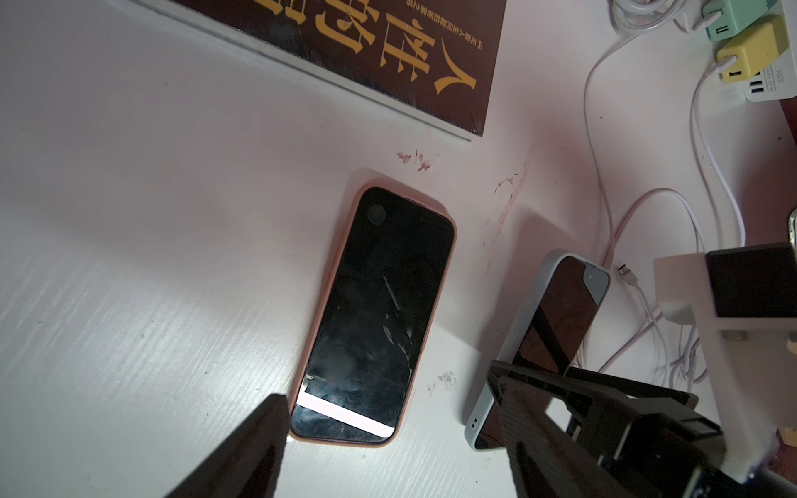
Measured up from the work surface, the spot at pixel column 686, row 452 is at 4.8 inches.
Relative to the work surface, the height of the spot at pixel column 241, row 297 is 0.0 inches.
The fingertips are 3.6 inches off the work surface.
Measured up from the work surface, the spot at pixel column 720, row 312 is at 4.5 inches.
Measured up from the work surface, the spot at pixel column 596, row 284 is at 1.6 inches.
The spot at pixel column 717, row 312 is 4.5 inches above the work surface.
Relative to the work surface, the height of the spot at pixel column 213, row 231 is 0.0 inches.
